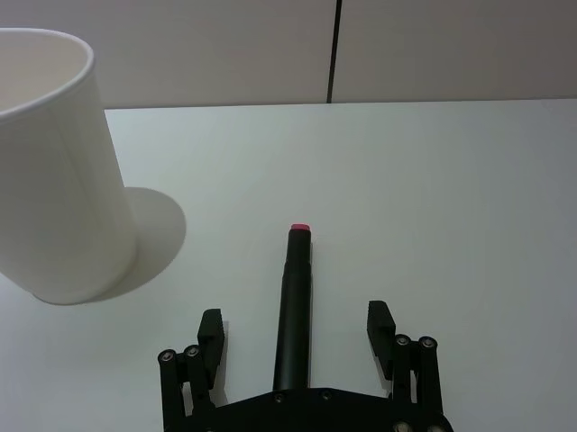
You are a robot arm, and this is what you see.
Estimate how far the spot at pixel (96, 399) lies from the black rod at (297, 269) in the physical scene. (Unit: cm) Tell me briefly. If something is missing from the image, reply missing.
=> Close to 11.3 centimeters.
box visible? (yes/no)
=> no
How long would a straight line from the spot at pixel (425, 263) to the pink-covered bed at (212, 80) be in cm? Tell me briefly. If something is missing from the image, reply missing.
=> missing
